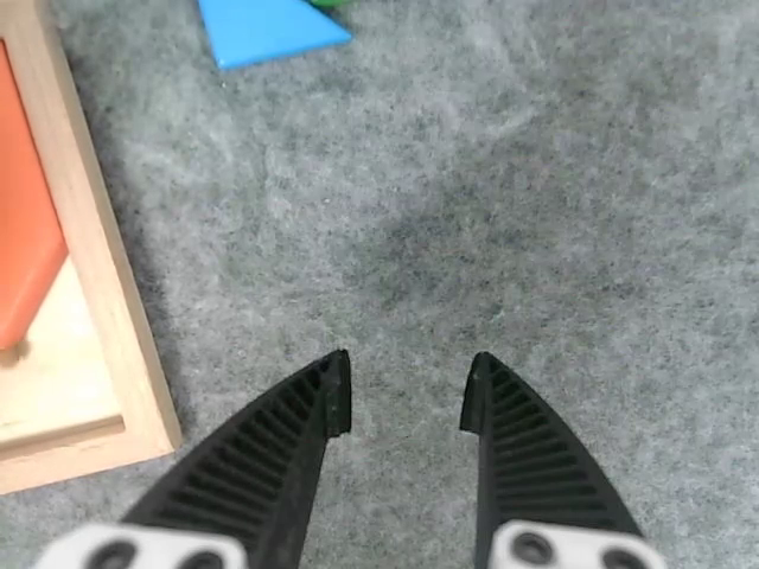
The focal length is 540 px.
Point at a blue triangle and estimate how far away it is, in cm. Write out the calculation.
Position in the image: (249, 30)
Opposite edges: (208, 34), (349, 34)
Apparent size = 349 - 208 = 141 px
Physical size ≈ 3.5 cm
Distance from the camera = focal length · physical size / apparent size = 540 · 3.5 / 141 = 13.4 cm
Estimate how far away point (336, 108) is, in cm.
14.6
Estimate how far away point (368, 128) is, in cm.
14.7
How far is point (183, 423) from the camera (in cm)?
15.7
